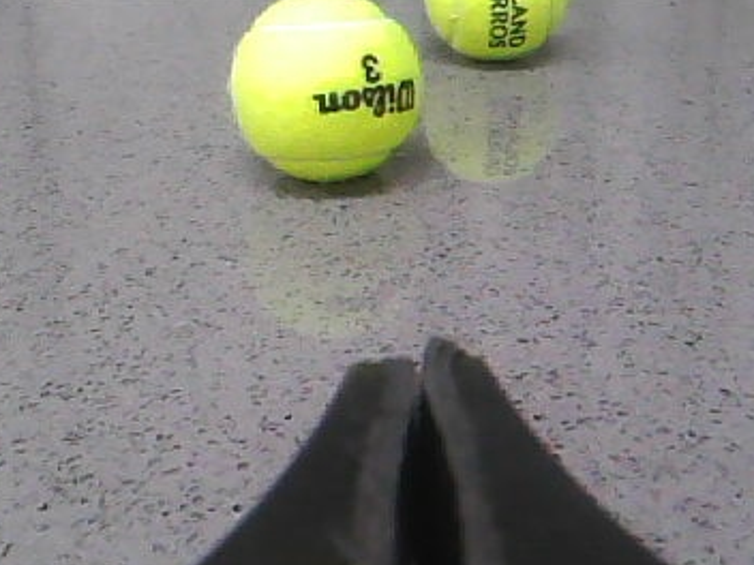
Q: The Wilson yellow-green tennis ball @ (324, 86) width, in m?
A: 0.065 m
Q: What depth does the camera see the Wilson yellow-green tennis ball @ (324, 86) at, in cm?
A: 34.6 cm
